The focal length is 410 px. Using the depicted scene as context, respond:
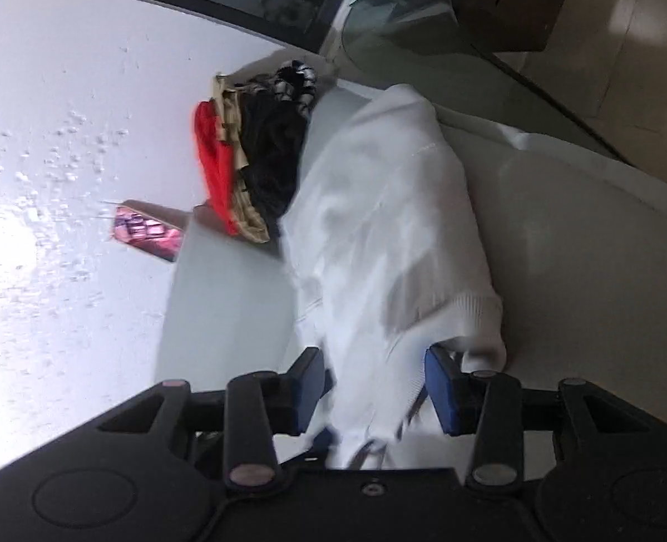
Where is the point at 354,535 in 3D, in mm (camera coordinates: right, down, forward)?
(2, 34, 46)

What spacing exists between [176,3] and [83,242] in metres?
0.522

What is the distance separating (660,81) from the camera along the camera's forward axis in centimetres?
45.2

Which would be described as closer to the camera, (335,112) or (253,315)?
(335,112)

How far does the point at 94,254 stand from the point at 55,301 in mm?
168

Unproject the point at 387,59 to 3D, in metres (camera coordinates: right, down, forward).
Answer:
(0.091, -0.382, 0.672)

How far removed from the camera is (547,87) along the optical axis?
0.712 meters

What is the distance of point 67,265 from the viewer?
0.770 m

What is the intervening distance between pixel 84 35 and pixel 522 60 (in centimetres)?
94.2

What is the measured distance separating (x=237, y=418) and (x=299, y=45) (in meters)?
0.861

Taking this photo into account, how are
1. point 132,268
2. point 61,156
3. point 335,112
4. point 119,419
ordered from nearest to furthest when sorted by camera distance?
point 119,419
point 335,112
point 61,156
point 132,268

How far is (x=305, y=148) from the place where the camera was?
19.34 inches

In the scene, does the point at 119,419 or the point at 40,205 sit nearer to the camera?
the point at 119,419

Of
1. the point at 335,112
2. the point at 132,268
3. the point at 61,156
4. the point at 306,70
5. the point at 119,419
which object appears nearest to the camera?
the point at 119,419

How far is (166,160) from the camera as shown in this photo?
0.737m

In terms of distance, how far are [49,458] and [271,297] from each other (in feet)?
2.148

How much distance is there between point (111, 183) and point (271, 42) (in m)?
0.414

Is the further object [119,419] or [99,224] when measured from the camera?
[99,224]

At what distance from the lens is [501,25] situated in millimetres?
376

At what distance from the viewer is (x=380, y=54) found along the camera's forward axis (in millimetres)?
671

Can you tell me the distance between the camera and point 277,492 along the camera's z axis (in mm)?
55

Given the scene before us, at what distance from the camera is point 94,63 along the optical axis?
0.625 m

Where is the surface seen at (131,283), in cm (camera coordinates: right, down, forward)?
(-44.1, 2.9, 82.2)
